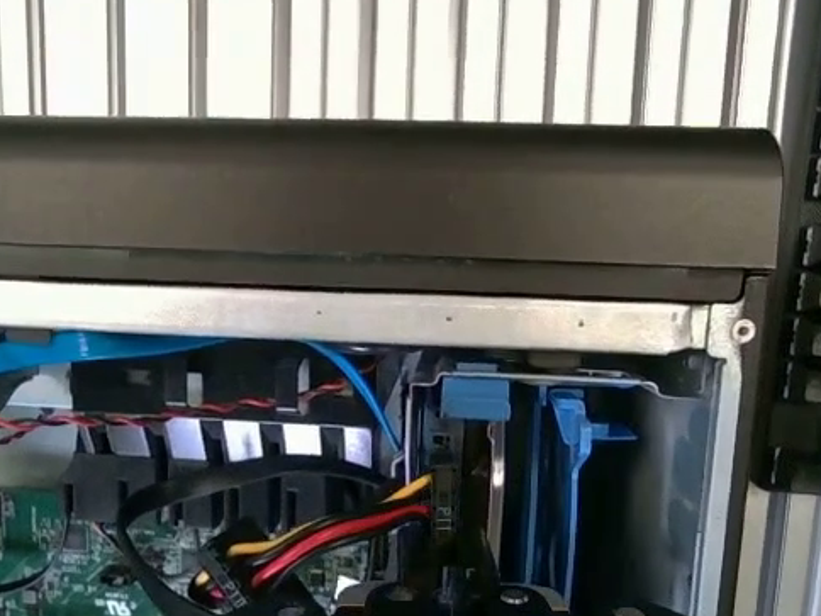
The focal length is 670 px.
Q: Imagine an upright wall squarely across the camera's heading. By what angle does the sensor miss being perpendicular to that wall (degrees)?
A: 3
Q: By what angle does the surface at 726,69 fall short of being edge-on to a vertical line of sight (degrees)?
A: 90
